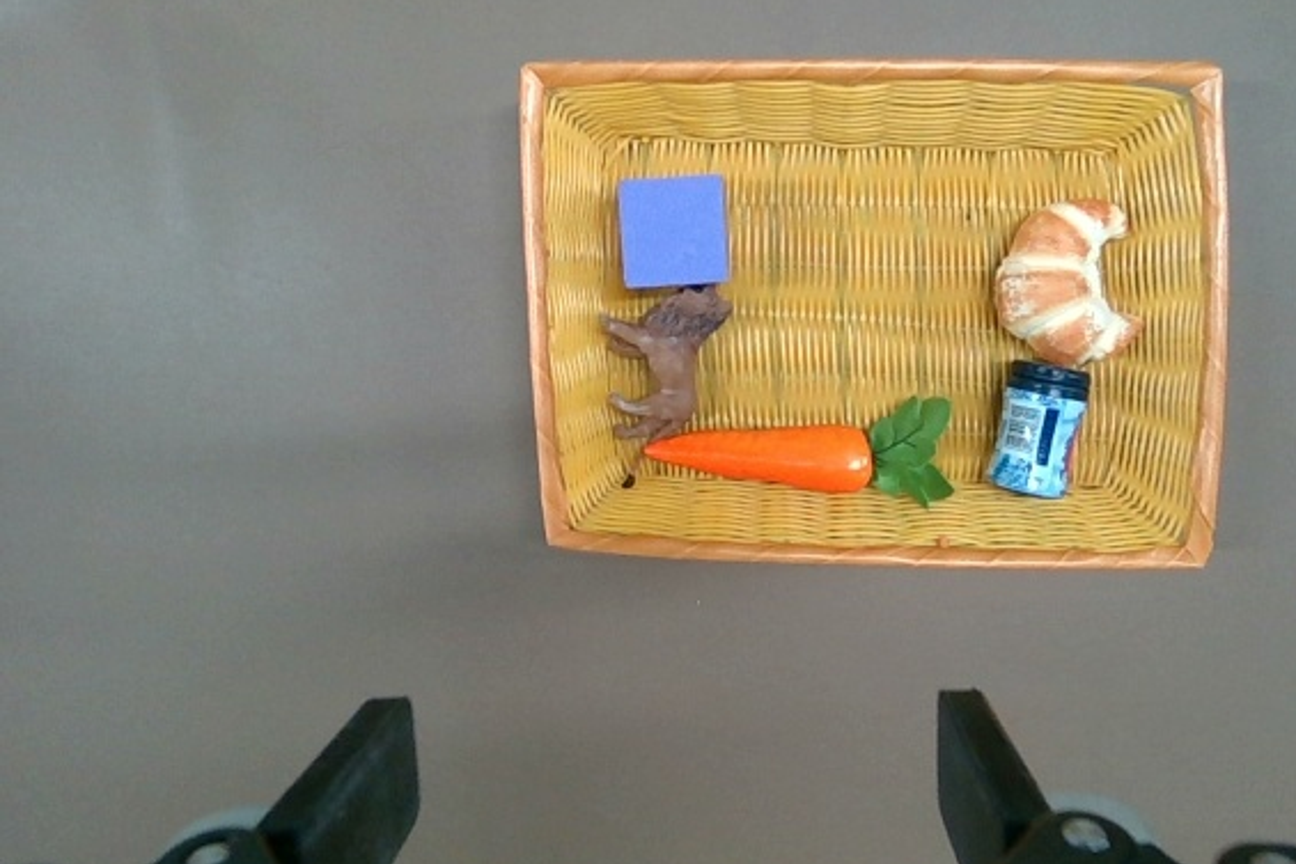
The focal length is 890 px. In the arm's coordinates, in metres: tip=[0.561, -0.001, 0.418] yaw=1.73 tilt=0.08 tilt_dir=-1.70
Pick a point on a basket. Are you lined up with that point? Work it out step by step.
Basket: at (884, 179)
Going straight down, the gripper lands at: (766, 416)
Error right in the picture ≈ 0.075 m
Error up in the picture ≈ 0.149 m
Picture right, in the arm's axes = (cos(yaw), sin(yaw)) = (cos(1.73), sin(1.73)) = (-0.159, 0.987)
Picture up, in the arm's axes = (-sin(yaw), cos(yaw)) = (-0.987, -0.159)
Move = error right × picture right + error up × picture up = 0.075 × (-0.159, 0.987) + 0.149 × (-0.987, -0.159) = (-0.159, 0.050) m
Goal = tip + move = (0.561, -0.001) + (-0.159, 0.050) = (0.402, 0.049) m
Length of the move = √((-0.159)² + 0.050²) = 0.167 m
Lined up (within 0.02 m)? 0.167 ≥ 0.02, so no
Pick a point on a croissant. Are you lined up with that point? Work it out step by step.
Croissant: at (1047, 283)
Going straight down, the gripper lands at: (766, 416)
Error right in the picture ≈ 0.165 m
Error up in the picture ≈ 0.083 m
Picture right, in the arm's axes = (cos(yaw), sin(yaw)) = (cos(1.73), sin(1.73)) = (-0.159, 0.987)
Picture up, in the arm's axes = (-sin(yaw), cos(yaw)) = (-0.987, -0.159)
Move = error right × picture right + error up × picture up = 0.165 × (-0.159, 0.987) + 0.083 × (-0.987, -0.159) = (-0.108, 0.150) m
Goal = tip + move = (0.561, -0.001) + (-0.108, 0.150) = (0.453, 0.149) m
Length of the move = √((-0.108)² + 0.150²) = 0.185 m
Lined up (within 0.02 m)? 0.185 ≥ 0.02, so no
